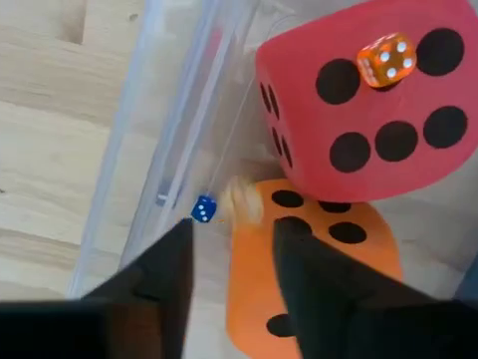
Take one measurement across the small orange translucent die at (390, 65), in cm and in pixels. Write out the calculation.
Real span ≈ 1.6 cm
Edge pixels: (376, 40), (399, 80)
Span in the image = √((399 - 376)² + (80 - 40)²) = 46 px
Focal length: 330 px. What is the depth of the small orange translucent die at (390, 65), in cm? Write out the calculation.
Distance = focal length × real span / span in the image = 330 × 1.6 / 46 = 11.5 cm
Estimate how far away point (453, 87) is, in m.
0.12
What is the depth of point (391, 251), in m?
0.14
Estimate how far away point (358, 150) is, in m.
0.13
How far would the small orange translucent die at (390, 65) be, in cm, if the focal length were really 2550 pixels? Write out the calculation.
Distance = focal length × real span / span in the image = 2550 × 1.6 / 46 = 88.7 cm
